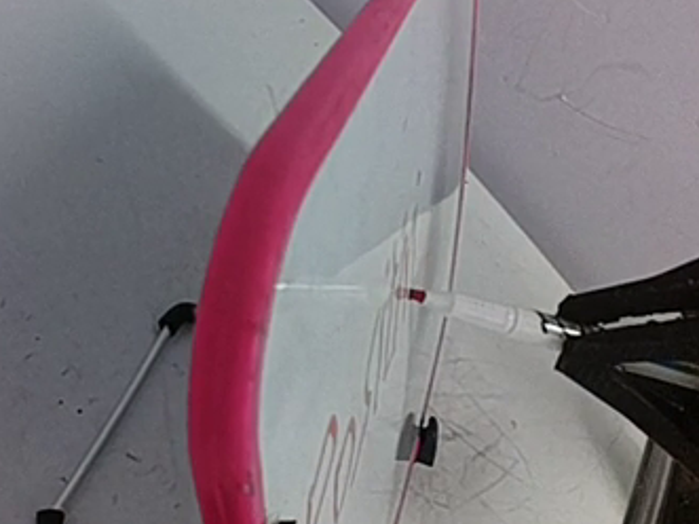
### Depth estimate for point (292, 167), please. Answer in cm.
about 7.6 cm

### Depth estimate for point (134, 491), please. Answer in cm.
about 30.6 cm

### Depth estimate for point (362, 89), please. Answer in cm.
about 9.7 cm

### Depth estimate for point (613, 203), please. Answer in cm.
about 68.1 cm

